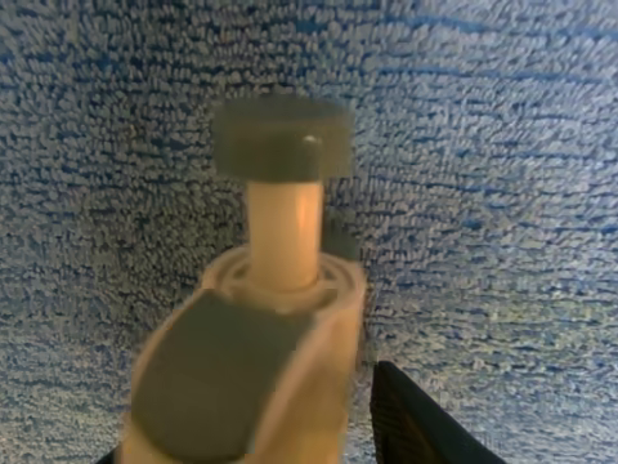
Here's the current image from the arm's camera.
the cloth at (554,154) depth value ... 0.080 m
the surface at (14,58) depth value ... 0.073 m
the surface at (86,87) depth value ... 0.075 m
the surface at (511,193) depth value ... 0.083 m
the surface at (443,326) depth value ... 0.096 m
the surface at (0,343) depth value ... 0.099 m
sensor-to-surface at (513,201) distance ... 0.084 m
